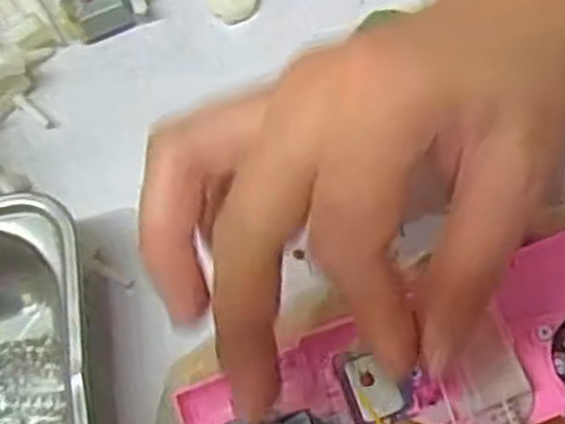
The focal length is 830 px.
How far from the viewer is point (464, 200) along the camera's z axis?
211mm

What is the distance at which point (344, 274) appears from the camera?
20.3 centimetres

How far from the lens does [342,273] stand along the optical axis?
20.2 centimetres

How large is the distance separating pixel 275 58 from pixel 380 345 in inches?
7.11

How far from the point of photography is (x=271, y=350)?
0.702 ft

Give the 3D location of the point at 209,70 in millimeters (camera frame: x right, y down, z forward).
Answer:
(-31, -61, 361)

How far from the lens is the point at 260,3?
36.4 cm

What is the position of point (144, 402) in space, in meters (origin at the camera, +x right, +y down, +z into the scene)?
(-0.050, 0.070, 0.316)

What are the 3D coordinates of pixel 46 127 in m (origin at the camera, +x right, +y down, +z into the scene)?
(-0.096, -0.035, 0.354)

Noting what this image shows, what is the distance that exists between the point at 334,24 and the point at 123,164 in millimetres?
108

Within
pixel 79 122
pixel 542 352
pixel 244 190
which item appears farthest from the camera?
pixel 79 122

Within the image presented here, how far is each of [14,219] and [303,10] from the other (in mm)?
150

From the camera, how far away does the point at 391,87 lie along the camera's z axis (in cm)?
19.7

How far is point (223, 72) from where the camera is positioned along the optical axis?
0.36 metres

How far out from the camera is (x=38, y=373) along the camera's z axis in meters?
0.31

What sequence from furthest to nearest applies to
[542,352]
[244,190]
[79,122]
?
[79,122], [542,352], [244,190]

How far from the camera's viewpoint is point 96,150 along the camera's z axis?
35.3cm

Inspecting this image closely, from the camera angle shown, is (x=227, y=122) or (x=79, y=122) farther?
(x=79, y=122)

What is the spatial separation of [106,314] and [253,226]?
134mm

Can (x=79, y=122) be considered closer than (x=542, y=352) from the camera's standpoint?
No

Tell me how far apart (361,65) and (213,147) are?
1.98 inches

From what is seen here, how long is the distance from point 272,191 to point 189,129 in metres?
0.04
